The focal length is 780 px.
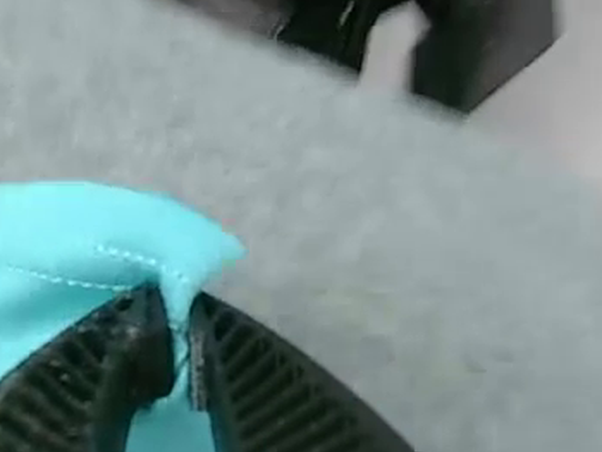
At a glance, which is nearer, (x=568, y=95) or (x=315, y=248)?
(x=315, y=248)

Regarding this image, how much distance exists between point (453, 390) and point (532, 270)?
0.284ft

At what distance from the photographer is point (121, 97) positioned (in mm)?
365

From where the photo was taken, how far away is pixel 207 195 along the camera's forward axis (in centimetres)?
36.3

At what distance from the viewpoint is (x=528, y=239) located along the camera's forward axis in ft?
1.416

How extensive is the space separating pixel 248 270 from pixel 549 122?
655 mm

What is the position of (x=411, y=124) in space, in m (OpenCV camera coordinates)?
(0.060, -0.055, 0.431)

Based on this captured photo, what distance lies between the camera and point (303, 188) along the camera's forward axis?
386mm

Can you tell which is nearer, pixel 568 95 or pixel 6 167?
pixel 6 167

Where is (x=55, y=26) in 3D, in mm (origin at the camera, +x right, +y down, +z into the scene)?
(-119, -97, 367)

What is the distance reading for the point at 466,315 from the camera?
397 millimetres

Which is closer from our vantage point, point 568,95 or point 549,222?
point 549,222

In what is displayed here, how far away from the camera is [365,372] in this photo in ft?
1.188

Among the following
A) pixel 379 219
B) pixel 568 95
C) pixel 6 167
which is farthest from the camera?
pixel 568 95

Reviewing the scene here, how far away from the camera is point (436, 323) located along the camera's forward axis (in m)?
0.388

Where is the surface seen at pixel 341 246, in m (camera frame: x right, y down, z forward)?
(0.019, 0.010, 0.383)

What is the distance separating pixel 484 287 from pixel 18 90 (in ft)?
0.813

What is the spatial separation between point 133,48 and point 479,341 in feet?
0.727

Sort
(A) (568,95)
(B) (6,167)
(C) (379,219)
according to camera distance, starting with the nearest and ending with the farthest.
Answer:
1. (B) (6,167)
2. (C) (379,219)
3. (A) (568,95)

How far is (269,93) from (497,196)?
0.137 m

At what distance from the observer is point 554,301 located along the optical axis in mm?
422

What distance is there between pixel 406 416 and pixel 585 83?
0.643 meters

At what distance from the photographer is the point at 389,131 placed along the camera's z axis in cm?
42.2
